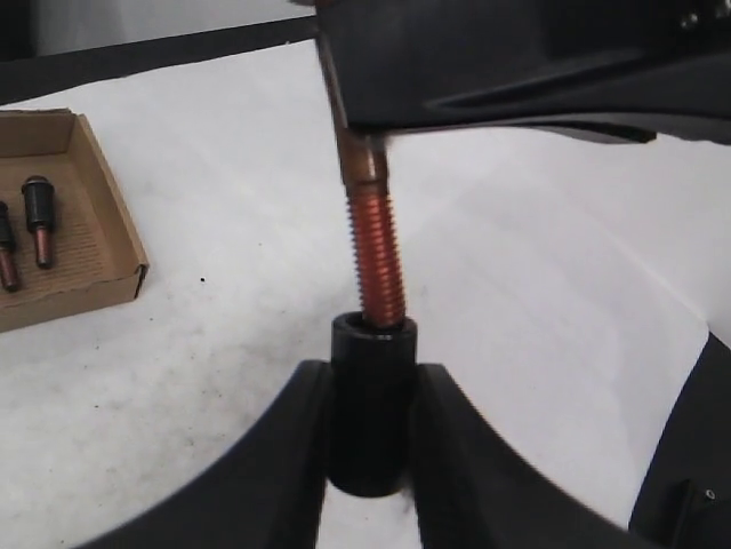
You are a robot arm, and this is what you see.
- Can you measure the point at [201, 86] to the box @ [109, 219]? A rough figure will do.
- 22 centimetres
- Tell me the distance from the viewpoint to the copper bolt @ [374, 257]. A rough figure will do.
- 11 centimetres
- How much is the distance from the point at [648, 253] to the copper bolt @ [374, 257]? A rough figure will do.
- 67 centimetres
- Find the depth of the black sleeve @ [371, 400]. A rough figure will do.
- 11 centimetres
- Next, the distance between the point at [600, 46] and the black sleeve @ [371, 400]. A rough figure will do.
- 8 centimetres
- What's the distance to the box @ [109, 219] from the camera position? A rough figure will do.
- 41 centimetres
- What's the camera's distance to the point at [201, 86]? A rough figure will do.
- 58 centimetres
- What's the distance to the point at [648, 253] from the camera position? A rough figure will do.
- 69 centimetres
